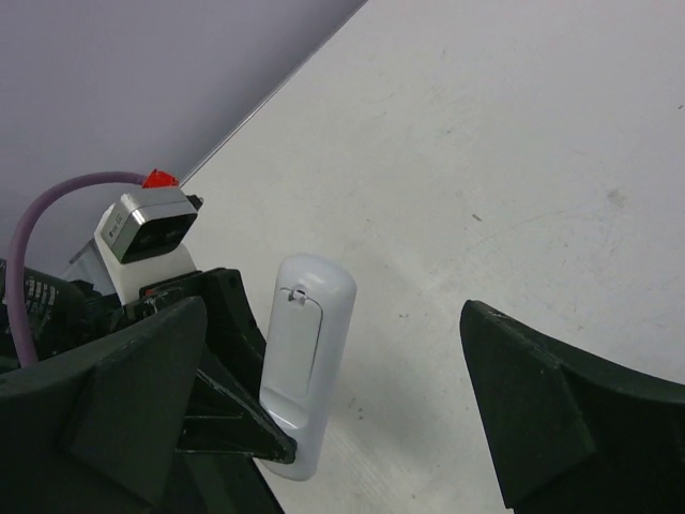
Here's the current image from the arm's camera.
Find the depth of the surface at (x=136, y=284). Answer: 255 millimeters from the camera.
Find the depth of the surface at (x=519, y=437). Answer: 102 millimeters from the camera.
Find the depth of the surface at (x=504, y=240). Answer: 427 millimeters from the camera.
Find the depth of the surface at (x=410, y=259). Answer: 457 millimeters from the camera.
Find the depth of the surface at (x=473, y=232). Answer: 443 millimeters from the camera.
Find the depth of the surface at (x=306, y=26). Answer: 697 millimeters from the camera.
